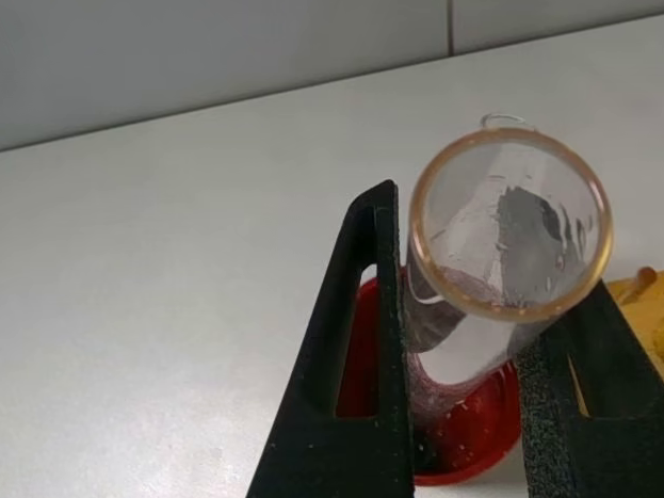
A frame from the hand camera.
1. Where along the depth axis is pixel (539, 60), counting from the camera?
Roughly 0.386m.
2. depth of pixel (248, 445)
Roughly 0.344m.
3. If I'm looking through this camera, how far away is pixel (367, 131)?
Roughly 0.392m.
4. Could you tell me how far apart pixel (617, 30) and pixel (367, 131) really are?
Roughly 0.158m.
